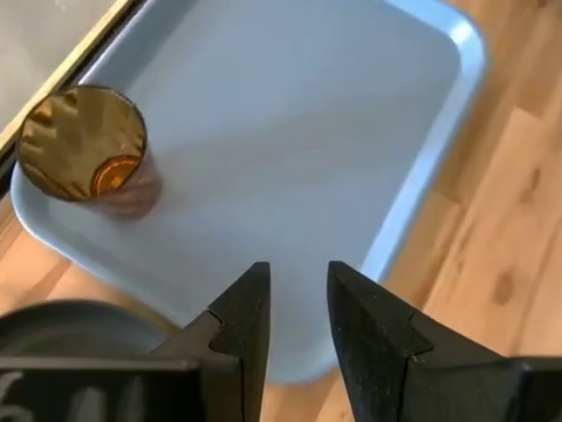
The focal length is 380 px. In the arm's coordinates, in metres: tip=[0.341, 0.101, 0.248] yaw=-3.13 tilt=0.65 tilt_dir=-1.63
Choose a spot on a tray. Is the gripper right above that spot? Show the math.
Tray: pixel (278, 130)
Going straight down, the gripper lands at: (266, 315)
Error right in the image ≈ 0.012 m
Error up in the image ≈ 0.189 m
Image right, in the arm's axes = (cos(yaw), sin(yaw)) = (cos(-3.13), sin(-3.13)) = (-1.000, -0.012)
Image up, in the arm's axes = (-sin(yaw), cos(yaw)) = (0.012, -1.000)
Move = error right × image right + error up × image up = 0.012 × (-1.000, -0.012) + 0.189 × (0.012, -1.000) = (-0.010, -0.189) m
New position = tip + move = (0.341, 0.101) + (-0.010, -0.189) = (0.331, -0.088) m
Distance to move = √((-0.010)² + (-0.189)²) = 0.189 m
Lined up (within 0.02 m)? 0.189 ≥ 0.02, so no
